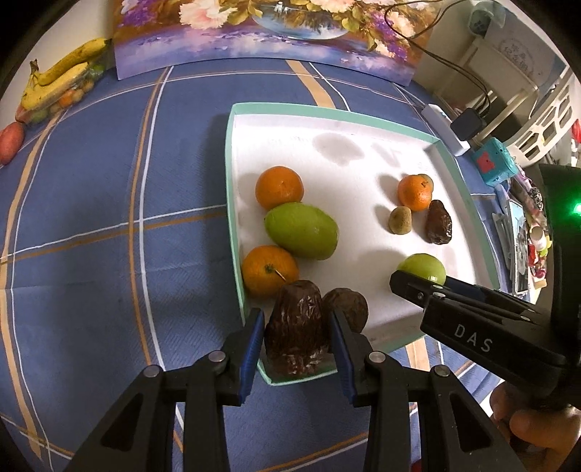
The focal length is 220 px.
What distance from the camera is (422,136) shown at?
24.0cm

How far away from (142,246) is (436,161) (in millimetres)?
371

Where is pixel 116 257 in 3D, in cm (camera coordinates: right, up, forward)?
(-13.7, -0.2, 13.3)

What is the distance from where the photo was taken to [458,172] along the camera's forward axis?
231mm

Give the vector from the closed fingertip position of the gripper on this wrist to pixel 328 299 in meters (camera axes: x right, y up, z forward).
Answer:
(0.022, 0.007, 0.006)

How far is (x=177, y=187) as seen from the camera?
162mm

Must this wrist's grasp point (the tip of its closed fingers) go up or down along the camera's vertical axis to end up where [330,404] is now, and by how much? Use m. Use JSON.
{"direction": "down", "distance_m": 0.077}

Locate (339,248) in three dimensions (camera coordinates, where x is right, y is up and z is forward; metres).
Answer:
(0.037, 0.005, 0.177)

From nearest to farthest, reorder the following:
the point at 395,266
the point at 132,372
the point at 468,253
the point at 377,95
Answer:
the point at 132,372
the point at 395,266
the point at 468,253
the point at 377,95

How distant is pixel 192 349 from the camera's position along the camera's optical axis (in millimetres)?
130

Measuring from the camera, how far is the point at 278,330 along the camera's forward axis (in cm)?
10.7

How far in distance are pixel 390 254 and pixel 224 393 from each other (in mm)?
173

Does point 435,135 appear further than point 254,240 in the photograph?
Yes

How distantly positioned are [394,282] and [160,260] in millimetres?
176

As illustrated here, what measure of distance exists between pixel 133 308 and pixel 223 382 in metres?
0.11

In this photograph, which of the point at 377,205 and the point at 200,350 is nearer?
the point at 200,350

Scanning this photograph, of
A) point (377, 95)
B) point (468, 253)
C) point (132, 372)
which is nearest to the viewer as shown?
point (132, 372)

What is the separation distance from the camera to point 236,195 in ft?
0.55

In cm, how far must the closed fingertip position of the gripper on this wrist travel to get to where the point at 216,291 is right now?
5.7

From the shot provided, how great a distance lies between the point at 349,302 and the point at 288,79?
29.6cm

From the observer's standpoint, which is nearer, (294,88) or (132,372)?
(132,372)

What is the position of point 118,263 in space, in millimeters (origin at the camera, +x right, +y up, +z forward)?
(-135, -7, 132)

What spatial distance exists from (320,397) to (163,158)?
9.45 inches

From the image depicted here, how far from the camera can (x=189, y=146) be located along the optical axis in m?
0.17

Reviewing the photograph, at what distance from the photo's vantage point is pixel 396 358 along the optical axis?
0.16 meters

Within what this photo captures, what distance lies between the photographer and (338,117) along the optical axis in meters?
0.21

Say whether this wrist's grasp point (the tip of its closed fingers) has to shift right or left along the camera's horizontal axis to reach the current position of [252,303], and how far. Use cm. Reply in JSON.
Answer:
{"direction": "left", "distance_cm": 2.7}
